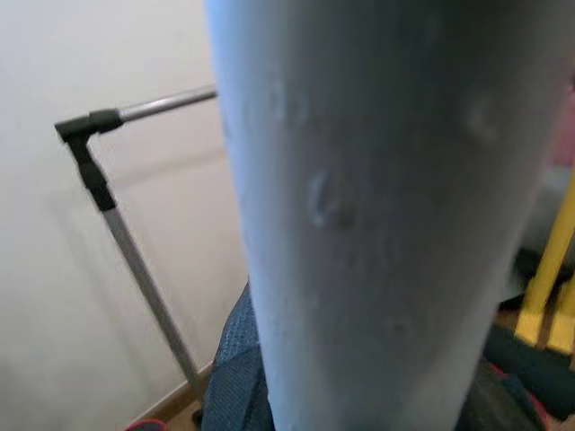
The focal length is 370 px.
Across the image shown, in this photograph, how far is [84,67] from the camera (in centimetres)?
55.1

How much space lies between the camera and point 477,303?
0.175ft

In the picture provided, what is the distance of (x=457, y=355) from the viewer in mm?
57

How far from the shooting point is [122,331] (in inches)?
29.04

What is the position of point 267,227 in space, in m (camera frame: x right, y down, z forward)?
(-0.003, 0.002, 0.052)

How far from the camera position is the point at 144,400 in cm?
83.4

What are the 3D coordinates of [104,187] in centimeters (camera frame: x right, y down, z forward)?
(-23.2, -2.9, 46.0)

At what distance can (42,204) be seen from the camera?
1.868 feet

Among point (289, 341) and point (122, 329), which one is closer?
point (289, 341)

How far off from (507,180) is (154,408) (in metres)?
0.996

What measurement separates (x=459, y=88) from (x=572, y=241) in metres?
1.061

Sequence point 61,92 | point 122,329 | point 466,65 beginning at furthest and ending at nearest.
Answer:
point 122,329 > point 61,92 > point 466,65

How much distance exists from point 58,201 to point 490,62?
0.669 meters

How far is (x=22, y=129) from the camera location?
0.523 m

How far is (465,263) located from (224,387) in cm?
4.8

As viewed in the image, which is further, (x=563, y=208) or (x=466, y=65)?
(x=563, y=208)

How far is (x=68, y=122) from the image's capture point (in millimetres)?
424

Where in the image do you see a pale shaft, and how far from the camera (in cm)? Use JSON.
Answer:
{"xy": [376, 216], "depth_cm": 4.5}
